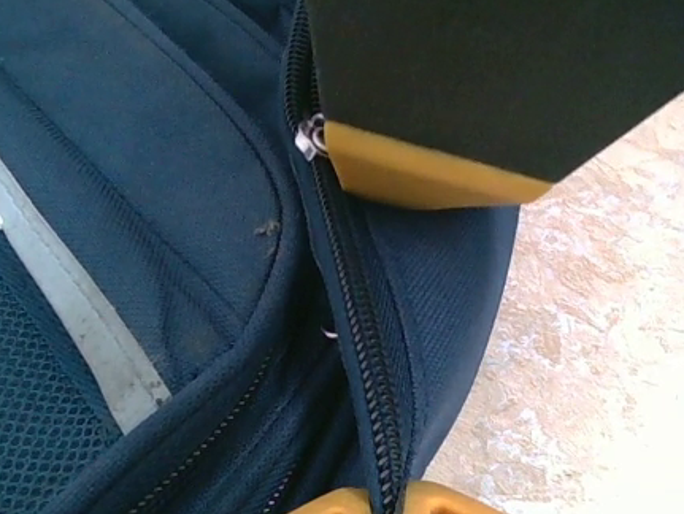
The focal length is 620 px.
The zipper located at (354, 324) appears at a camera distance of three inches.
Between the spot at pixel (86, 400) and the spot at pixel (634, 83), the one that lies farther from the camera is the spot at pixel (86, 400).
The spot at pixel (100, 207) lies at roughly five inches from the camera.
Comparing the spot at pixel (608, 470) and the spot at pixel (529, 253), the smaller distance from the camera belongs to the spot at pixel (608, 470).
